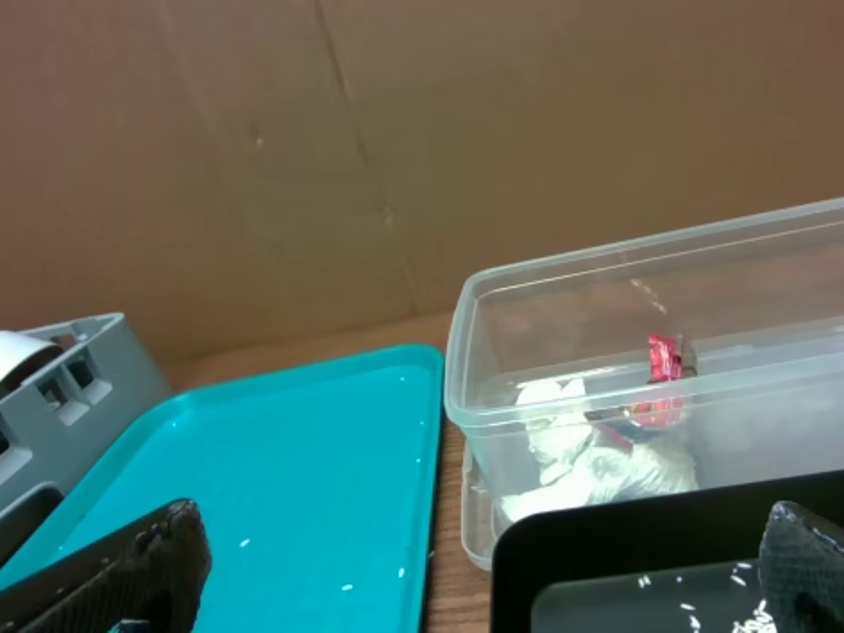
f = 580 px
I need to know whether the smooth teal tray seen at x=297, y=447 is less than 30 in from the hand's fingertips. Return a boolean.
true
